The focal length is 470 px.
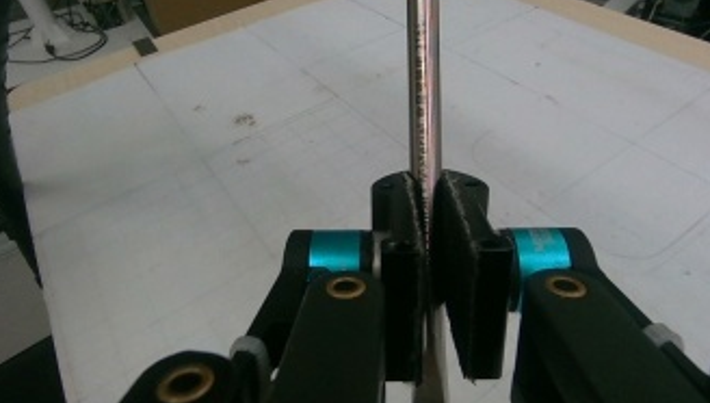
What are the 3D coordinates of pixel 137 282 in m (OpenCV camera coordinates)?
(-0.130, 0.049, 0.288)

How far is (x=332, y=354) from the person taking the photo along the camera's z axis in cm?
5.7

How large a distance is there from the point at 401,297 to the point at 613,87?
374 mm

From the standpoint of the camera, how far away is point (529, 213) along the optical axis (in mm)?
289

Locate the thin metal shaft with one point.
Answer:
(421, 55)

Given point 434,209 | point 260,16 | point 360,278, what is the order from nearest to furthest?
point 360,278 < point 434,209 < point 260,16

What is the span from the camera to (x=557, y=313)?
0.207ft

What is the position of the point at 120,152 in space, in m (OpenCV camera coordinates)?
(-0.188, -0.039, 0.386)

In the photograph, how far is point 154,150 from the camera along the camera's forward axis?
382mm

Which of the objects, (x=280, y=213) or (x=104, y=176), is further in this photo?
(x=104, y=176)

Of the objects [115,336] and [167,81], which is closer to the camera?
[115,336]

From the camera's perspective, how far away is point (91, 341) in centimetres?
26.2

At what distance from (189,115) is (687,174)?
1.258 feet

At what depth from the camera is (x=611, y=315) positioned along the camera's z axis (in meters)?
0.062

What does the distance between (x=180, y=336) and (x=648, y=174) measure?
304mm

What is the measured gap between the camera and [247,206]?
0.323 meters

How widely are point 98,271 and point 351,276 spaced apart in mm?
276

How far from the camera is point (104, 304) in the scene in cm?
27.8
